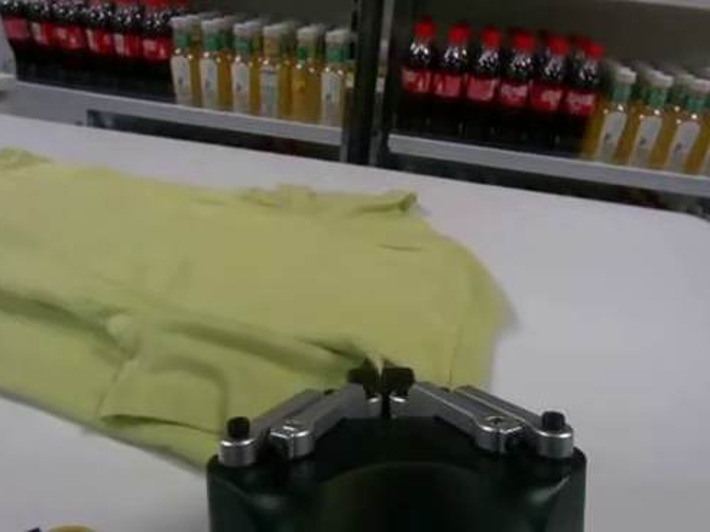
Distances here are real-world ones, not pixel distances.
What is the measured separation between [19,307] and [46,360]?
6.4cm

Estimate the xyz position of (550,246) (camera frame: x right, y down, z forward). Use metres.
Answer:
(0.193, -0.019, 0.467)

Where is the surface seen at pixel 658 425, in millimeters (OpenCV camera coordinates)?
(174, 91, 266)

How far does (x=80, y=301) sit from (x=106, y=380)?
0.073 m

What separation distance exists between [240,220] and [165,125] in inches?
43.57

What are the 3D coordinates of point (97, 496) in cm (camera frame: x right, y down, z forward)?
(-10.8, 9.7, 20.2)

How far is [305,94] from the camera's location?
3.671 feet

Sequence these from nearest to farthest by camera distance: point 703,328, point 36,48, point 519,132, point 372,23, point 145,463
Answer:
point 145,463 < point 703,328 < point 372,23 < point 519,132 < point 36,48

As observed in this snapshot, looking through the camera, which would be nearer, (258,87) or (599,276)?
(599,276)

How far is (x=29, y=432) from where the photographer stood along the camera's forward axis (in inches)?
8.96

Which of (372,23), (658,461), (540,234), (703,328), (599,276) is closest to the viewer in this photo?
(658,461)

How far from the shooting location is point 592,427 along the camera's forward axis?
0.856 feet

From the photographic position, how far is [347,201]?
1.671ft

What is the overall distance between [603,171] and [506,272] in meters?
0.772

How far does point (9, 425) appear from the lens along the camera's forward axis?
23.0 cm

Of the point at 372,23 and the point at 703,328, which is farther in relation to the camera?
the point at 372,23

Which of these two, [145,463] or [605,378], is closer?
[145,463]

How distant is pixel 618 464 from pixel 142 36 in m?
1.264

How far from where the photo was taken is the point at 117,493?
8.02 inches

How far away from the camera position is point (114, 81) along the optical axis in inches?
47.06

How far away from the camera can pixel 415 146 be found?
1082 millimetres

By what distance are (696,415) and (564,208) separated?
0.331m

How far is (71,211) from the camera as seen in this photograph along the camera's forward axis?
0.435m
